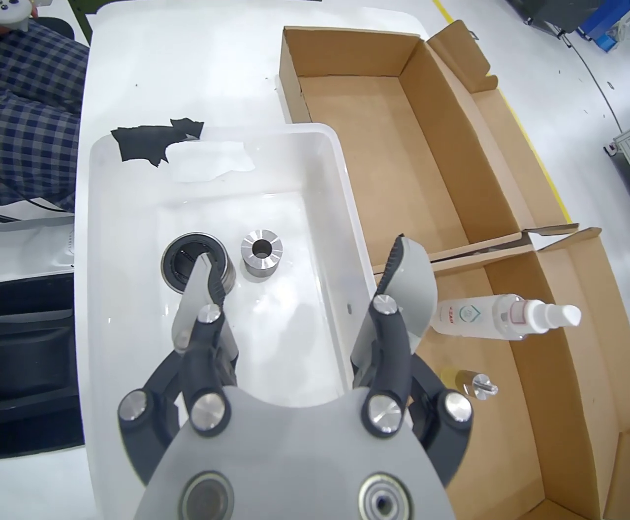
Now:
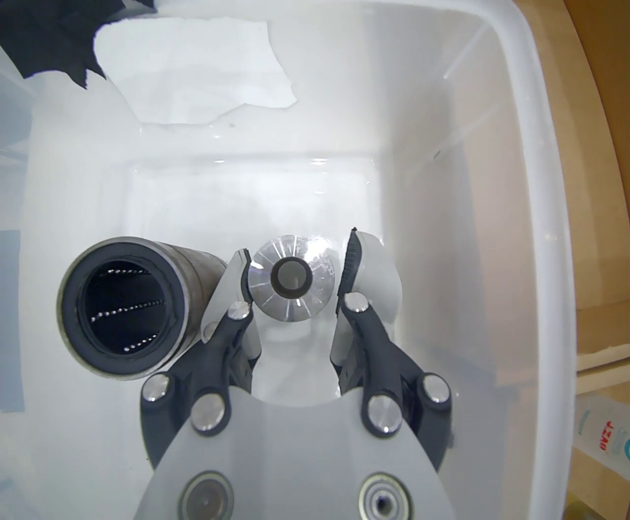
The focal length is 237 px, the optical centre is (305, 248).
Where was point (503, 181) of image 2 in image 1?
[338, 190]
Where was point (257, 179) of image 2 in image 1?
[236, 208]
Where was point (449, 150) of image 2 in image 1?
[325, 182]
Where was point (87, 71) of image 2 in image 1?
[161, 159]
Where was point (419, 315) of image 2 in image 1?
[331, 262]
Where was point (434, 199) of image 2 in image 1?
[325, 204]
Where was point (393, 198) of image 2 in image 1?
[312, 210]
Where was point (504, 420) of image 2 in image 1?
[356, 277]
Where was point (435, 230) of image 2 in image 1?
[327, 217]
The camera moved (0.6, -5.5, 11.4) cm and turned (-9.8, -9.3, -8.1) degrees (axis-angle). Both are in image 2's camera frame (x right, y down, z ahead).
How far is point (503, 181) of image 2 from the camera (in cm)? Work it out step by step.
Match in image 1: (338, 190)
Lens distortion: too large to triangulate
Depth ~ 7.0 cm
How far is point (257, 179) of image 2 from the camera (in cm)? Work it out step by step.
Match in image 1: (236, 208)
Lens distortion: small
Corrected for the turn = (236, 208) rotated by (9.8, 9.3, 8.1) degrees = (283, 160)
Parallax in x = 283 - 257 = 26 px
Pixels from centre = 283 - 305 = -22 px
Depth = (focal length * move right - pixels from centre * move ahead) / parallax = (237 * 0.6 - (-22) * 11.4) / 26 = (142.2 - (-250.8)) / 26 = 393 / 26 = 15.1 cm
